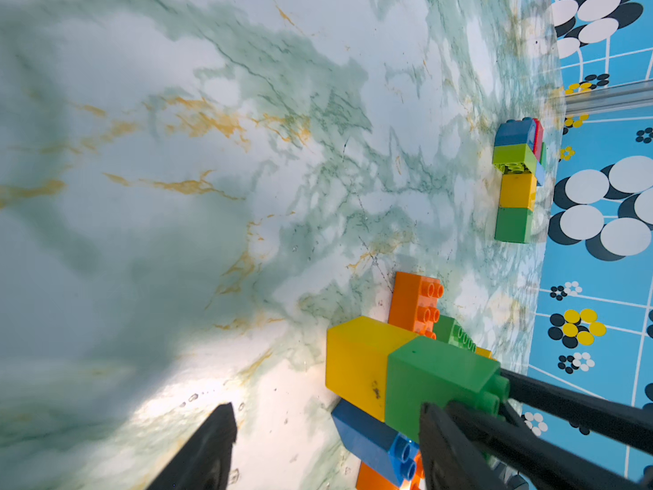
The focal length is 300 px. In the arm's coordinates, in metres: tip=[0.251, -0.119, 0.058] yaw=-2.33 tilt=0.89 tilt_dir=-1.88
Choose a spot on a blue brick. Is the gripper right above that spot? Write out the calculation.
Blue brick: pixel (366, 430)
Spot straight below the gripper: (237, 369)
Error right in the picture ≈ 0.062 m
Error up in the picture ≈ -0.048 m
Picture right, in the arm's axes = (cos(yaw), sin(yaw)) = (cos(-2.33), sin(-2.33)) = (-0.688, -0.725)
Picture up, in the arm's axes = (-sin(yaw), cos(yaw)) = (0.725, -0.688)
Move = error right · picture right + error up · picture up = 0.062 · (-0.688, -0.725) + (-0.048) · (0.725, -0.688) = (-0.077, -0.012) m
New position = tip + move = (0.251, -0.119) + (-0.077, -0.012) = (0.174, -0.131) m
Length of the move = √((-0.077)² + (-0.012)²) = 0.078 m
Lined up (within 0.02 m)? 0.078 ≥ 0.02, so no
